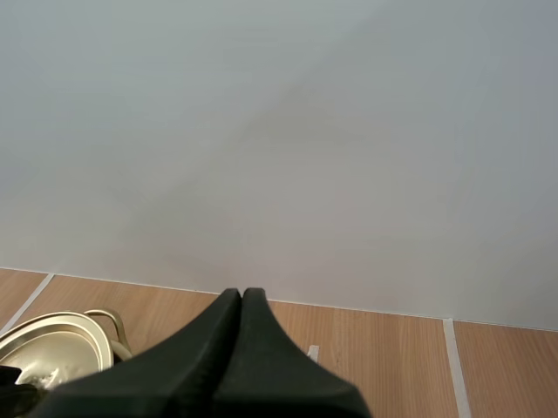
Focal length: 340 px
Question: Depth to the spot at column 24, row 114, please. A rough figure will do.
Answer: About 34 cm.

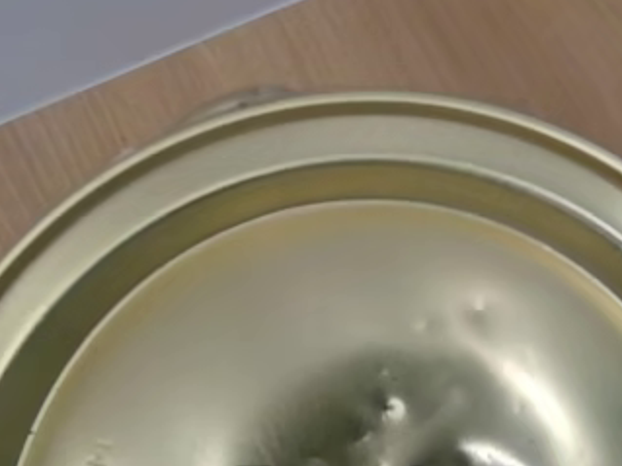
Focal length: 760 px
Question: Depth to the spot at column 139, row 322, please. A rough figure will do.
Answer: About 15 cm.

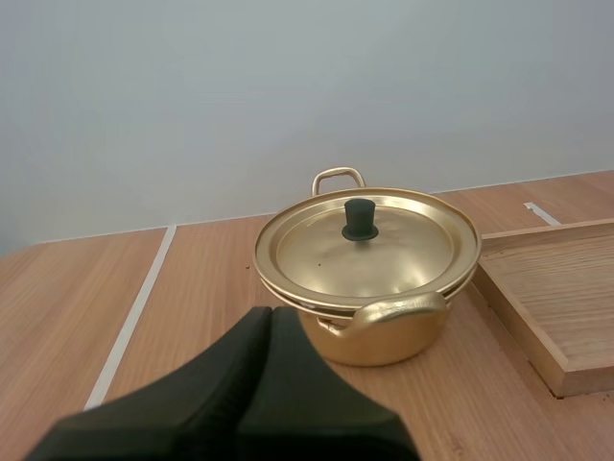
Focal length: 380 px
Question: Depth to the spot at column 460, row 37, please. A rough figure will do.
Answer: About 41 cm.

